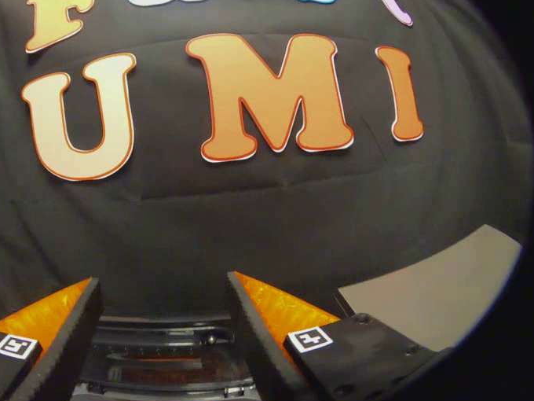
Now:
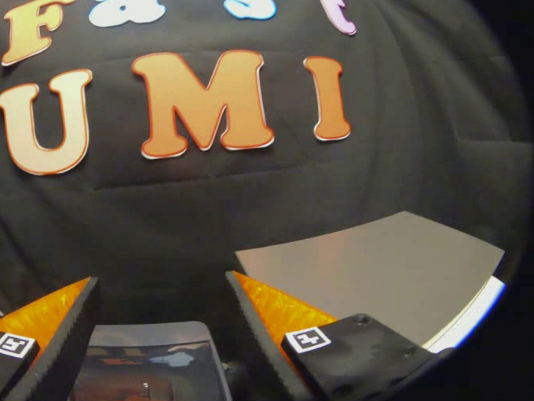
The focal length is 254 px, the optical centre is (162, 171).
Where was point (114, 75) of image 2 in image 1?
[162, 59]
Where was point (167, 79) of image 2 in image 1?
[230, 64]
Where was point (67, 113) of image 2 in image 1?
[106, 106]
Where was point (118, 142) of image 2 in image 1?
[171, 141]
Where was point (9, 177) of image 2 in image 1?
[37, 183]
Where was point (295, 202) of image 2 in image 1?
[369, 214]
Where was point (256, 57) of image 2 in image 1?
[328, 43]
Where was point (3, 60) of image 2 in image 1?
[27, 48]
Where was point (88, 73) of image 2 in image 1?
[130, 58]
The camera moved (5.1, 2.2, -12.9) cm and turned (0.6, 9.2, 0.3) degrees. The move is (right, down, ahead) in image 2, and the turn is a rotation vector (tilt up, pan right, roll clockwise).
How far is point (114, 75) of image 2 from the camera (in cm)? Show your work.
In image 1: (162, 59)
Lens distortion: too large to triangulate
Depth by eye: about 63.2 cm
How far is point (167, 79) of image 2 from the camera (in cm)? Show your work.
In image 1: (230, 64)
Lens distortion: too large to triangulate
Depth by eye: about 62.7 cm
